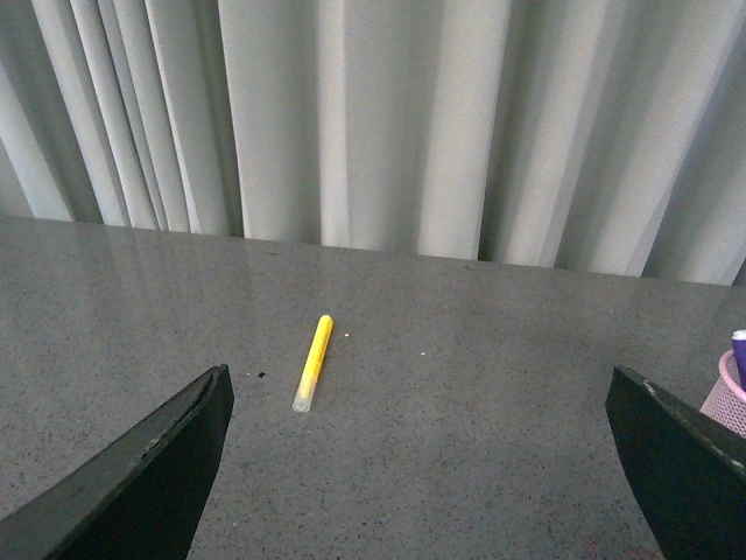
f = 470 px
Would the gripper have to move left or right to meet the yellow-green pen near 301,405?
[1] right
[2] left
[2] left
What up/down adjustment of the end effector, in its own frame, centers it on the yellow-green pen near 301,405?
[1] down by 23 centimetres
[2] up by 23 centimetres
[1] down by 23 centimetres
